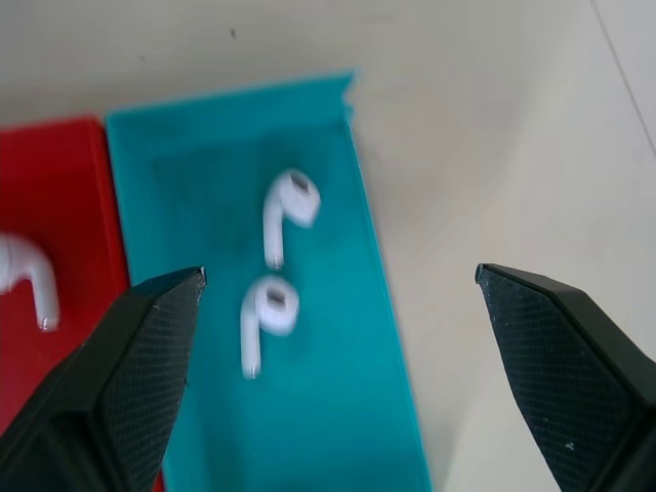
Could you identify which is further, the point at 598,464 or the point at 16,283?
the point at 16,283

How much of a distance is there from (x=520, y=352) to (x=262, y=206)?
12.3cm

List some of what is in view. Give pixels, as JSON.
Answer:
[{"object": "blue tray", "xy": [338, 409]}]

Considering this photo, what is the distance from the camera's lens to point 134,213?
0.153 metres

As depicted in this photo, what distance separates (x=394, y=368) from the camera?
0.560ft

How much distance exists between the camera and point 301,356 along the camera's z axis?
0.560 ft

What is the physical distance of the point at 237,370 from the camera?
16.7cm

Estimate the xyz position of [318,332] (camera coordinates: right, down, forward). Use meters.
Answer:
(-0.001, 0.038, 0.173)

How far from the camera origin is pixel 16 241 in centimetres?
16.3

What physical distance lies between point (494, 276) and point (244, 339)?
104mm

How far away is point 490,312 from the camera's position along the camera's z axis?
10.0 centimetres

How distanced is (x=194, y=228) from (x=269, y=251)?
37mm

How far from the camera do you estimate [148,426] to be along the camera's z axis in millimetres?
69

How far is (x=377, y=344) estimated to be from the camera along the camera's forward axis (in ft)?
0.566

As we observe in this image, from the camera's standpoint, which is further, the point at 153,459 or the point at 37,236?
the point at 37,236

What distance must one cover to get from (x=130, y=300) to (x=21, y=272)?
12.4 cm

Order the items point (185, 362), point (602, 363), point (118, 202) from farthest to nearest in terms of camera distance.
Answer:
1. point (118, 202)
2. point (185, 362)
3. point (602, 363)

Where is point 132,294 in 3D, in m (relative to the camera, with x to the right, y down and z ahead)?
(-0.035, 0.009, 0.075)
